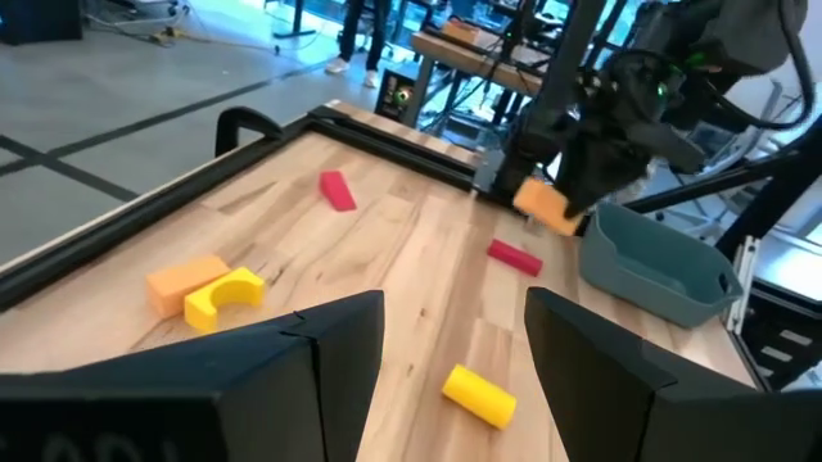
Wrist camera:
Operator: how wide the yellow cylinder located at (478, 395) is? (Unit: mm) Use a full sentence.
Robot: The width across the yellow cylinder located at (478, 395) works out to 28 mm.
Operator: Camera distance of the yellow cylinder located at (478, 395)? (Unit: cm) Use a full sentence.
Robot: The distance between the lens and the yellow cylinder located at (478, 395) is 35.8 cm.
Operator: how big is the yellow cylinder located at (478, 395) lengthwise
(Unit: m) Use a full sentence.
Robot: End to end, the yellow cylinder located at (478, 395) spans about 0.061 m.
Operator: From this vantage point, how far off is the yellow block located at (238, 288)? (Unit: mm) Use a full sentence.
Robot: The yellow block located at (238, 288) lies at roughly 381 mm from the camera.
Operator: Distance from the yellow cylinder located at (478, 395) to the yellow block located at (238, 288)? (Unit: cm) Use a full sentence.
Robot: Measured in 3D, the distance from the yellow block located at (238, 288) to the yellow cylinder located at (478, 395) is 23.6 cm.
